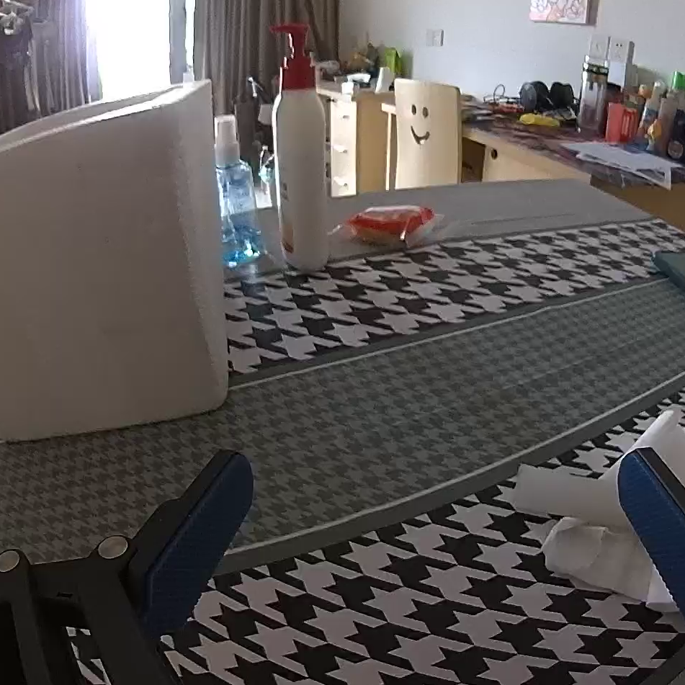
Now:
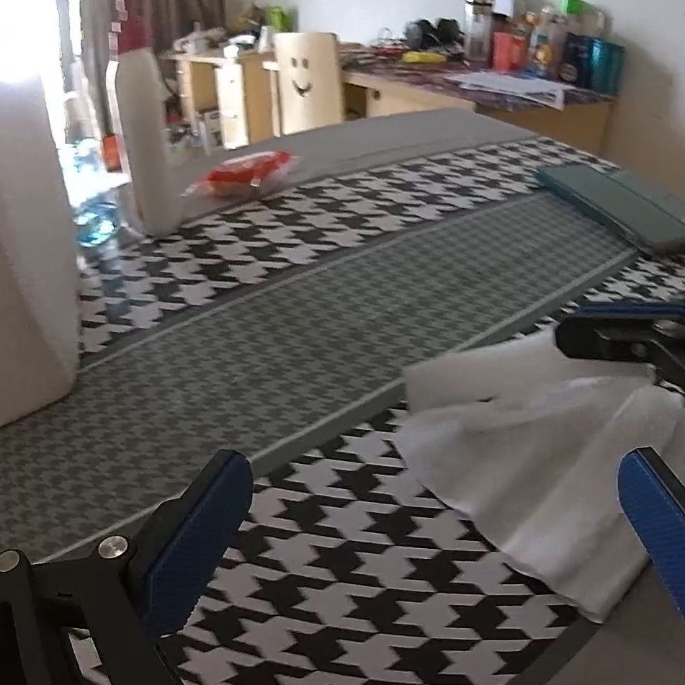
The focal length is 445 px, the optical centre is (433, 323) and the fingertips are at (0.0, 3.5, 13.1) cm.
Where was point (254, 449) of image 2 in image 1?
[417, 488]
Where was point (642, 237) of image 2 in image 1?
out of view
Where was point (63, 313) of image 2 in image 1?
[219, 330]
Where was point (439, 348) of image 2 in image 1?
[579, 418]
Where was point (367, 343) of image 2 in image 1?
[516, 406]
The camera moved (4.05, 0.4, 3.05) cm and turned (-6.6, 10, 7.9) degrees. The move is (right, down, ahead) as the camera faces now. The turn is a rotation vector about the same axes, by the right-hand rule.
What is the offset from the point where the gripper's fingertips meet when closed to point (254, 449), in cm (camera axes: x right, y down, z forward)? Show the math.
In image 1: (417, 488)
Lens distortion: too large to triangulate
Depth ~ 16.7 cm
Right of the camera ~ -7.3 cm
Down from the camera ~ 5.2 cm
Offset = (right, down, depth) - fingertips = (-7.3, 5.2, 16.7) - (0.0, 3.5, 13.1) = (-7.3, 1.7, 3.6) cm
Between the fingers? no
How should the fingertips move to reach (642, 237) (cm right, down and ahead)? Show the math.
In image 1: out of view, so can't triangulate
Depth ~ 31.0 cm
Right of the camera ~ 16.0 cm
Down from the camera ~ -6.6 cm
Offset = (right, down, depth) - fingertips = (16.0, -6.6, 31.0) - (0.0, 3.5, 13.1) = (16.0, -10.1, 17.9) cm
Between the fingers? no
